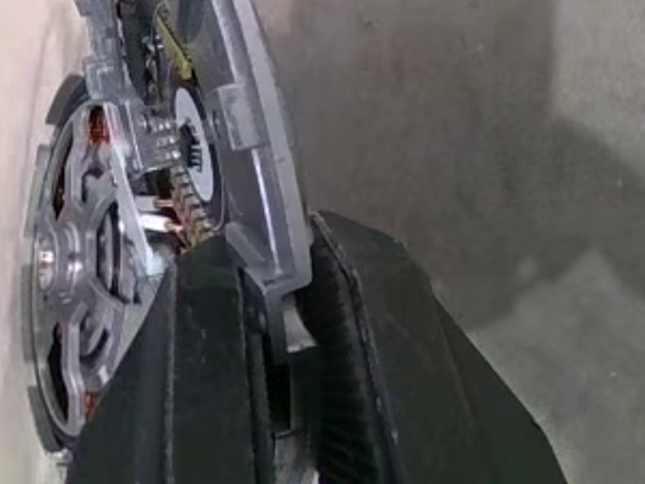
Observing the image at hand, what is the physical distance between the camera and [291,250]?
0.083m

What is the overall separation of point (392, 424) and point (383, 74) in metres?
0.078

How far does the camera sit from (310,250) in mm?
87

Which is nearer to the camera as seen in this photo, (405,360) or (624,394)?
(405,360)

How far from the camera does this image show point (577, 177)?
104 mm

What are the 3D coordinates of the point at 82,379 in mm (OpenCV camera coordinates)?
(-50, 29, 176)

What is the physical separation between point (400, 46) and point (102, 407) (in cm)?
8.1

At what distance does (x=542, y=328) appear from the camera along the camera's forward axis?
0.109 metres

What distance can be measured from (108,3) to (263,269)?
0.228ft

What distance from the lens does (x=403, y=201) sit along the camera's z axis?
5.14 inches

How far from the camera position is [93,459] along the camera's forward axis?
6.6 cm

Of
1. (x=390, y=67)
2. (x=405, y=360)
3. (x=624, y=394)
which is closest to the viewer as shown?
(x=405, y=360)

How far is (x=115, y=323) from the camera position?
159 mm

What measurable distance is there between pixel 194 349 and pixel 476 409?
0.076ft

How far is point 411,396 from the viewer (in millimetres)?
70

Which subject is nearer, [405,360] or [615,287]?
[405,360]

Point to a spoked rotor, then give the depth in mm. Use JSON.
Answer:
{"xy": [84, 272], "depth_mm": 173}

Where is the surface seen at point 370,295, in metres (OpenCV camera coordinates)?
(0.004, 0.005, 0.078)
